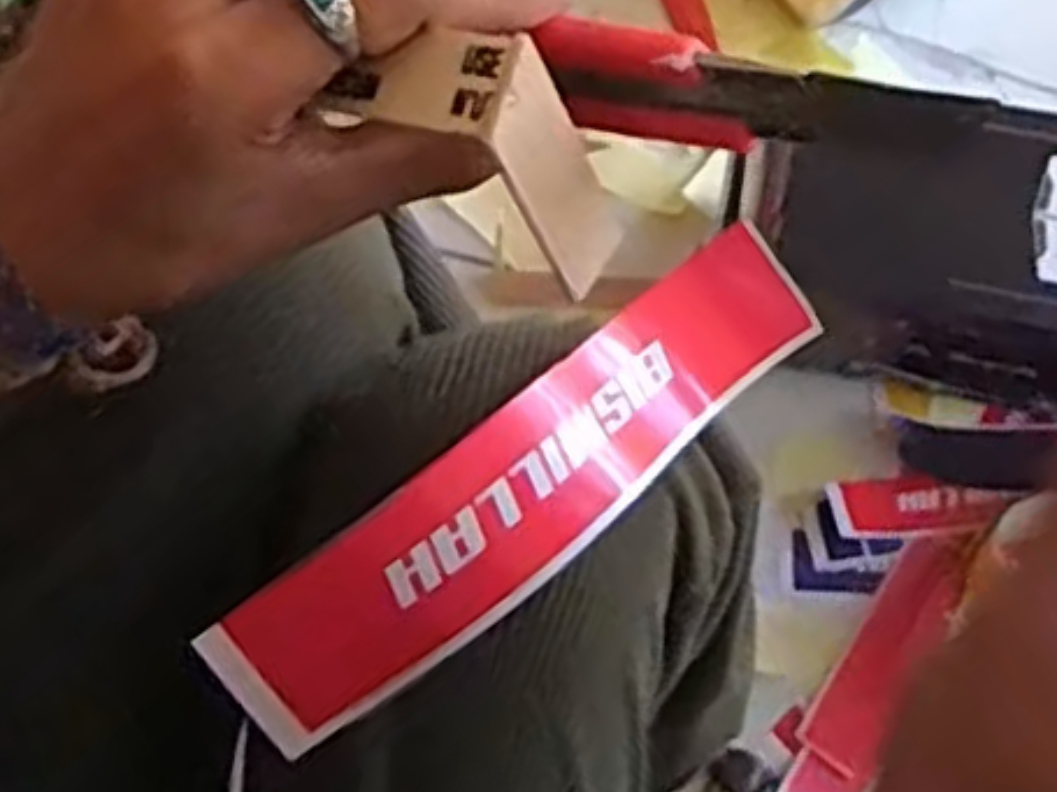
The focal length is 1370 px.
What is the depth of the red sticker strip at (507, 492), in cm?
38.6
